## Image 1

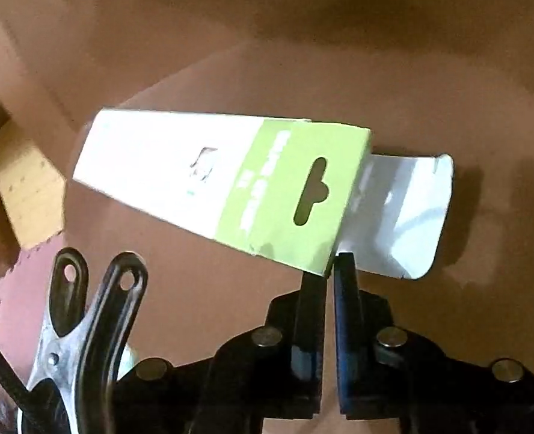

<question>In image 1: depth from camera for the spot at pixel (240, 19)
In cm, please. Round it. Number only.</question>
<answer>34</answer>
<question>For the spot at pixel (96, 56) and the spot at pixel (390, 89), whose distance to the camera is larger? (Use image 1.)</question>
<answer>spot at pixel (96, 56)</answer>
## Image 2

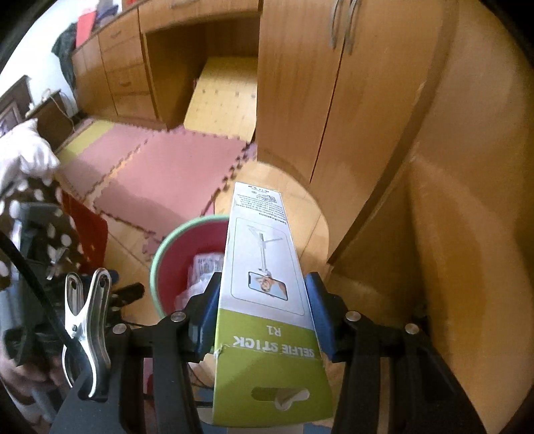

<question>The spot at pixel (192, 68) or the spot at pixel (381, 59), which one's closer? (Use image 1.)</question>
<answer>spot at pixel (381, 59)</answer>
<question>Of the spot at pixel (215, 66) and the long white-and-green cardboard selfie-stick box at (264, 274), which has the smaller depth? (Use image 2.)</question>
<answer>long white-and-green cardboard selfie-stick box at (264, 274)</answer>
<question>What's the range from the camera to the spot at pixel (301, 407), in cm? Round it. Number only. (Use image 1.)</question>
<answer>7</answer>
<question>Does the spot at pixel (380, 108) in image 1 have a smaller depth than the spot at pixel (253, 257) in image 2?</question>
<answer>no</answer>
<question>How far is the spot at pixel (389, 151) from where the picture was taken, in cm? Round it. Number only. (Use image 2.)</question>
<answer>23</answer>
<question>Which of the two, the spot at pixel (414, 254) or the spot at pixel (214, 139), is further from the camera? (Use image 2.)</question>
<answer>spot at pixel (214, 139)</answer>
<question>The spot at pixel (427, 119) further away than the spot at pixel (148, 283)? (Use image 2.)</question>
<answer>no</answer>
